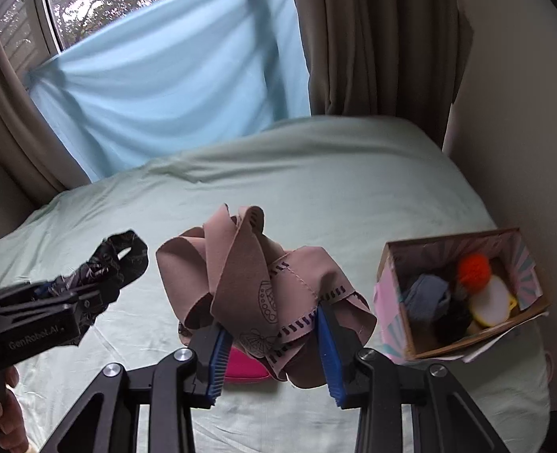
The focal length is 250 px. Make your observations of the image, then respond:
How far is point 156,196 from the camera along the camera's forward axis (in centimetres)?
64.7

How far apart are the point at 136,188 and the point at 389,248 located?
0.738 metres

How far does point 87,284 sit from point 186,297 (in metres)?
0.102

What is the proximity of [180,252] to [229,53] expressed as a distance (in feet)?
2.948

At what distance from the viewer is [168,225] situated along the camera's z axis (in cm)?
56.2

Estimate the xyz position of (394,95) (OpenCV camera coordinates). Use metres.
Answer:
(0.409, -0.469, 0.704)

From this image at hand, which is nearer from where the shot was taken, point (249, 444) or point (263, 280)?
point (263, 280)

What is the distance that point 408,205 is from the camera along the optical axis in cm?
47.8

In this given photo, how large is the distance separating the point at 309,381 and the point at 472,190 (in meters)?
0.619

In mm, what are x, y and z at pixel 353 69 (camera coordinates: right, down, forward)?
(229, -485, 609)

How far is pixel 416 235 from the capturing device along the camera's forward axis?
42.9cm

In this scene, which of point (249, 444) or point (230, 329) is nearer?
point (230, 329)

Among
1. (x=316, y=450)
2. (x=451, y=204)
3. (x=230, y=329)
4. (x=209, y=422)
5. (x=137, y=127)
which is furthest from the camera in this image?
(x=137, y=127)

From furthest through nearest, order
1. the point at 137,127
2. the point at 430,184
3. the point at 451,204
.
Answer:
1. the point at 137,127
2. the point at 430,184
3. the point at 451,204

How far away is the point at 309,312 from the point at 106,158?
4.122 ft

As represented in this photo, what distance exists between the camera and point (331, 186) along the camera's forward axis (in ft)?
1.800

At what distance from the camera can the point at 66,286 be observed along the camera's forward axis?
12.9 centimetres

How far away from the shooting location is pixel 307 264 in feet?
0.393

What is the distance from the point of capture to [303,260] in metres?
0.121

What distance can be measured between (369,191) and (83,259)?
795mm

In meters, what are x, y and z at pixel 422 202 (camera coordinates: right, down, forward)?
(0.320, -0.060, 0.477)

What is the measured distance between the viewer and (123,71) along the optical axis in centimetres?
67.4

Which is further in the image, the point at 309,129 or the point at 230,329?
the point at 309,129
